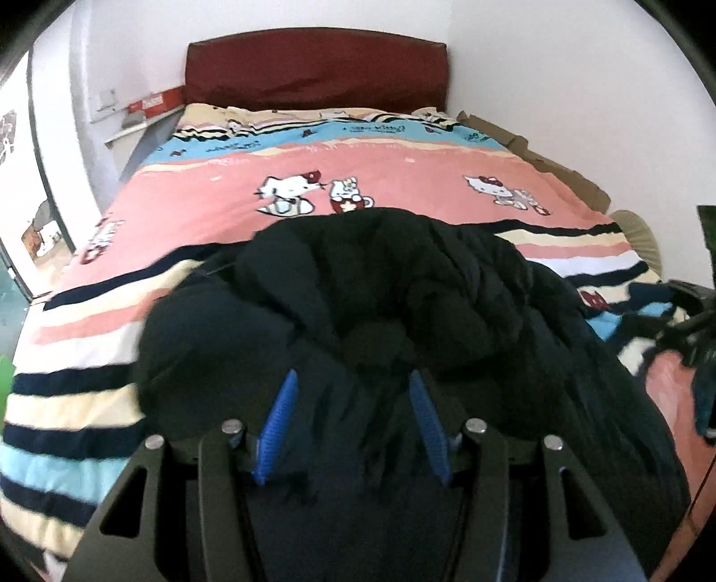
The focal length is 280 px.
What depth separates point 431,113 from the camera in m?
1.23

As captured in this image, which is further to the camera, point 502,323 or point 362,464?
point 502,323

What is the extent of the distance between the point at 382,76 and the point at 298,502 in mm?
1688

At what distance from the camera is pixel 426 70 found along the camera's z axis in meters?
1.13

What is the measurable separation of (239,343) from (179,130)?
4.201 ft

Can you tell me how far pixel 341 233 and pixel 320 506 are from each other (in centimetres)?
25.4

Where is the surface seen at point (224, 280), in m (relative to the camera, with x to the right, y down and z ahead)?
(-0.127, -0.020, 0.248)

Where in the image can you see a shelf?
[132, 130]

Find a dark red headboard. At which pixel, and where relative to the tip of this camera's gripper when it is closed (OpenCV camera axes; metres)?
(313, 67), offset (-0.206, -1.231, 0.887)

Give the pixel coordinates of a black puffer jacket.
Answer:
(394, 287)

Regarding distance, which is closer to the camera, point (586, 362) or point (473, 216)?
point (586, 362)

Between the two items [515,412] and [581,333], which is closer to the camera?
[515,412]

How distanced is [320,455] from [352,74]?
5.236 ft

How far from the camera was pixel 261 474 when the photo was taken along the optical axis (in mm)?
61

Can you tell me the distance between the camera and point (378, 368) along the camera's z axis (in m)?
0.19

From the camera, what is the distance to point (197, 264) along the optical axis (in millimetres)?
334

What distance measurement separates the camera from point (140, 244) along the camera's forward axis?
0.37 metres

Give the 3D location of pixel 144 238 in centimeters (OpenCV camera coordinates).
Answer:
(-38.3, -11.5, 38.5)

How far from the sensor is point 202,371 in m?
0.18

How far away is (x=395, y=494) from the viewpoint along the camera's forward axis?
0.15m
